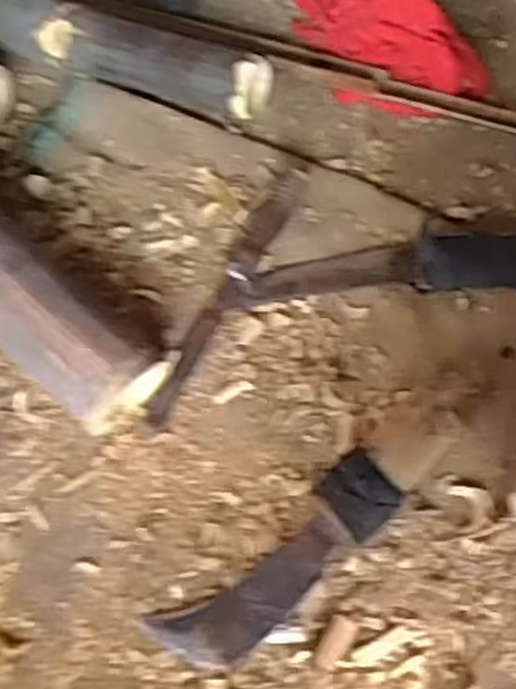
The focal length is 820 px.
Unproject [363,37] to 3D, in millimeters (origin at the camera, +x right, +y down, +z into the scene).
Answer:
(100, -295, 756)

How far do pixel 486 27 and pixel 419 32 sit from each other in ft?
0.28

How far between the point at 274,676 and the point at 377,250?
0.32 m

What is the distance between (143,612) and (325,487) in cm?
14.0

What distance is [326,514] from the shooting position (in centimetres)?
56.7

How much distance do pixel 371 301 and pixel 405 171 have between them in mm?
142

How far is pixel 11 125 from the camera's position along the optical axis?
2.519 ft

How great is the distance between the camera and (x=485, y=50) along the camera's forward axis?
76.5cm

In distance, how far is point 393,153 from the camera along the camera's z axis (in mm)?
730

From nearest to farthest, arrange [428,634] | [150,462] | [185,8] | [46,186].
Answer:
[428,634] < [150,462] < [46,186] < [185,8]

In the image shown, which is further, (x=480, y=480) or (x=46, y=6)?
(x=46, y=6)

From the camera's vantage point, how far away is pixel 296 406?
62.9 cm

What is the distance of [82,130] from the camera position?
2.441ft

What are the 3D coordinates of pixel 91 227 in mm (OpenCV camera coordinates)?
(-136, -101, 709)

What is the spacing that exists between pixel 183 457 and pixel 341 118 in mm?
340

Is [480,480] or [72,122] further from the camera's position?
[72,122]

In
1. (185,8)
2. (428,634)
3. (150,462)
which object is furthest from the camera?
(185,8)

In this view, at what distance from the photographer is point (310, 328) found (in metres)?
0.66

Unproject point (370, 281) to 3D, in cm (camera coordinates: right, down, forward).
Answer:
(9.1, -5.2, 65.9)

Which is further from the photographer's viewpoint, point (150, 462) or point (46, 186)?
point (46, 186)

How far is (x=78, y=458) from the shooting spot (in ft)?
2.06

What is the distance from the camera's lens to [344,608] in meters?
0.57
